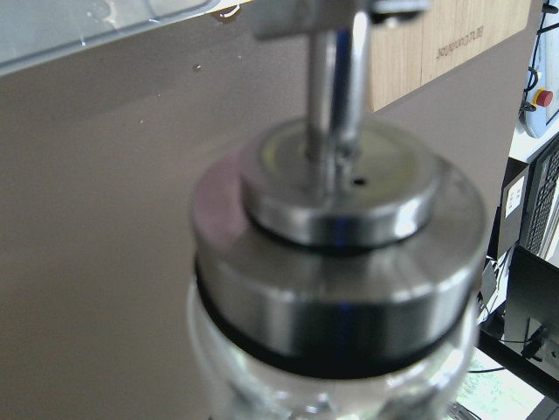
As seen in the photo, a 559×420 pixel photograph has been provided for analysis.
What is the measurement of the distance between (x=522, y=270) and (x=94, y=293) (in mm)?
734

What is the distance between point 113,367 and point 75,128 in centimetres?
20.9

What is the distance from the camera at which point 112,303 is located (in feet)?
1.024

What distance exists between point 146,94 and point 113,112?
0.91 inches

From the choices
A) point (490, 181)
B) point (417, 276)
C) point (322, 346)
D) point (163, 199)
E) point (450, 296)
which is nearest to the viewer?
point (322, 346)

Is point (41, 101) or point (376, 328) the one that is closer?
point (376, 328)

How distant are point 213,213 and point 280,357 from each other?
0.086m

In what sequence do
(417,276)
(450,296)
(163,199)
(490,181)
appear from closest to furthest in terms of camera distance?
(417,276), (450,296), (163,199), (490,181)

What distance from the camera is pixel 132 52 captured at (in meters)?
0.241

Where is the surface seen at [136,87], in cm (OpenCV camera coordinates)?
(-8.9, -7.5, 25.1)

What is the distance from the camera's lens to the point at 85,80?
0.763ft

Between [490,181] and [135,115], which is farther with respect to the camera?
[490,181]

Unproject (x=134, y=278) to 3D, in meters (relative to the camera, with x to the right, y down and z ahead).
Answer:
(-0.113, 0.054, 0.314)

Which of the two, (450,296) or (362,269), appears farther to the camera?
(450,296)

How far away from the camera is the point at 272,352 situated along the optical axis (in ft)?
0.625

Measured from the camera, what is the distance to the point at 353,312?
182 millimetres

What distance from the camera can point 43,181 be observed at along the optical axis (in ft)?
0.800

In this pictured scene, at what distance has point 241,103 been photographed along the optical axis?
11.82 inches

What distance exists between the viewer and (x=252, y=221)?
0.676ft

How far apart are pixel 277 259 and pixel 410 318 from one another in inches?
2.84

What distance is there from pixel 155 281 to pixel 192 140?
12.0cm

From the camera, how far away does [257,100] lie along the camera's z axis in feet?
1.006

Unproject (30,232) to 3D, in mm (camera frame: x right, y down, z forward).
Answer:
(-157, 15, 253)
